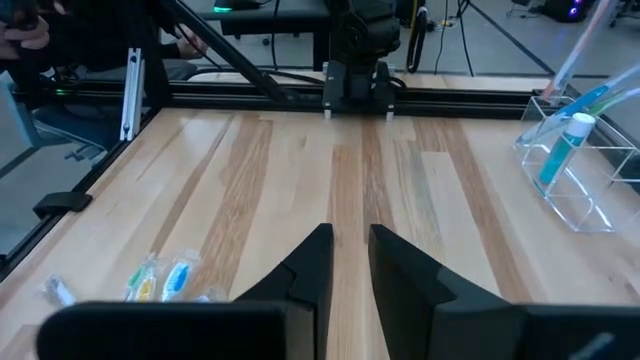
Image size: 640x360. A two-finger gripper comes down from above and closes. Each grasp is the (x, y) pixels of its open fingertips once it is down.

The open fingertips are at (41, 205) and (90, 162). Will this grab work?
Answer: No

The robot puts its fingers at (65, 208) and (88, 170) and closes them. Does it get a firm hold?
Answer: No

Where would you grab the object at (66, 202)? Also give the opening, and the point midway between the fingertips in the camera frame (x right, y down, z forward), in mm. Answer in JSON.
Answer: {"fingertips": [[43, 215], [89, 169]], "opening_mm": 89, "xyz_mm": [-328, 13, 420]}

